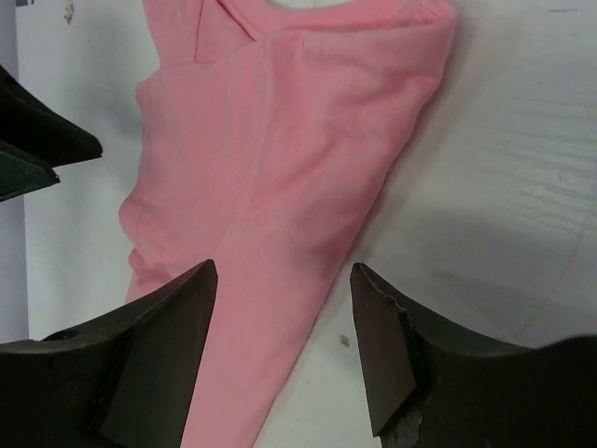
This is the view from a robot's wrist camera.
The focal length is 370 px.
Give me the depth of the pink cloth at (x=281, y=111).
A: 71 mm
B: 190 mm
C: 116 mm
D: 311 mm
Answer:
B
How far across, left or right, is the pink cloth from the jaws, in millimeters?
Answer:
3 mm left.
